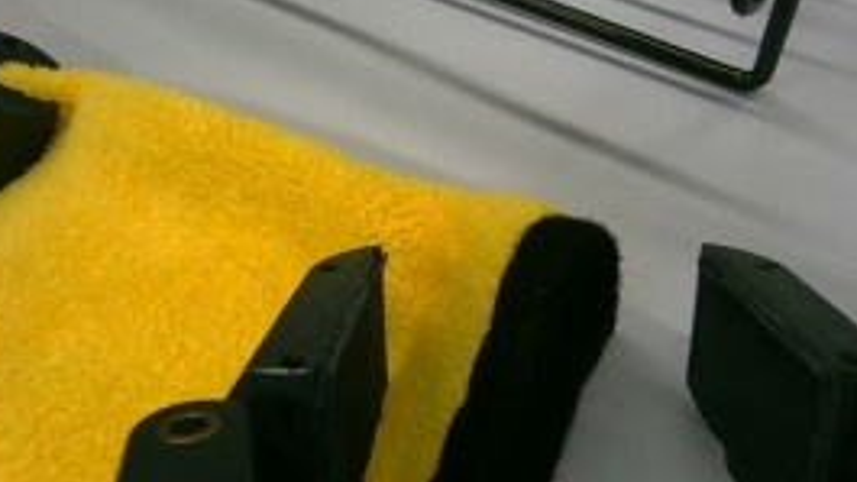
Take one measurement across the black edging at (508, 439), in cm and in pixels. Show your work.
Real size ≈ 1.4 cm
Endpoints: (454, 420), (558, 456)
Size in the image = √((558 - 454)² + (456 - 420)²) = 110 px
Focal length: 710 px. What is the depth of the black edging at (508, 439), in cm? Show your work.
Depth = focal length × real size / size in the image = 710 × 1.4 / 110 = 9.0 cm
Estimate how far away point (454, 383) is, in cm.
8.7
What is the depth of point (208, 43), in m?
0.173
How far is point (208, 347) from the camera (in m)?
0.103
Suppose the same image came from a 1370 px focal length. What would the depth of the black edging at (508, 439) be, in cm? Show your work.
Depth = focal length × real size / size in the image = 1370 × 1.4 / 110 = 17.4 cm
